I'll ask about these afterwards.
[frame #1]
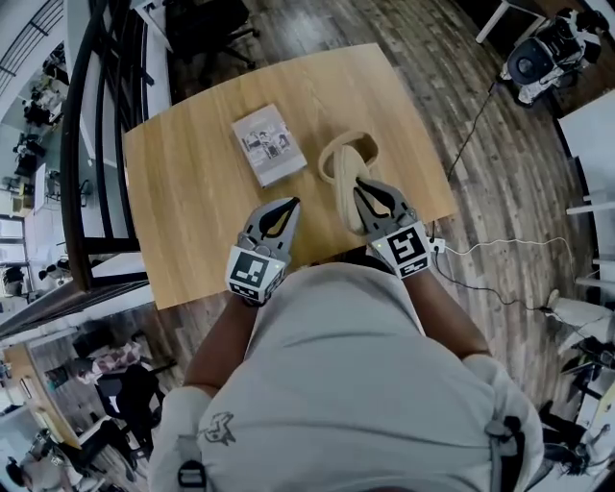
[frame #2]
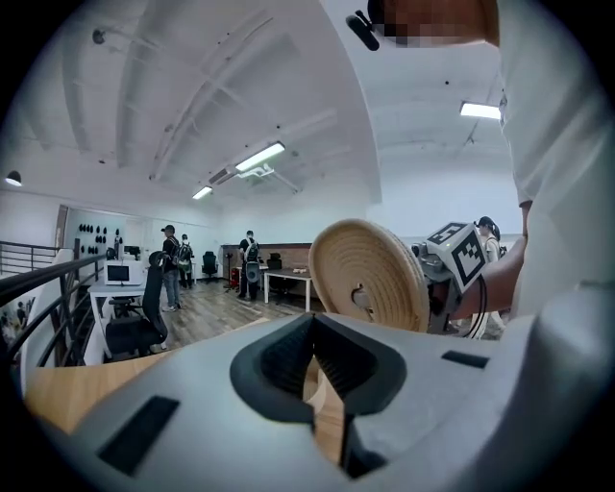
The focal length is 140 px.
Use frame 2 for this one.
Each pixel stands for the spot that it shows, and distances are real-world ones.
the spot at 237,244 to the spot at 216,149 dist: 3.02 metres
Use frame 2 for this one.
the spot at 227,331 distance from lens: 1.78 metres
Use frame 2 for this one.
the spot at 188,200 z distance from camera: 4.31 metres
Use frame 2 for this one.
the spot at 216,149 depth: 2.60 metres
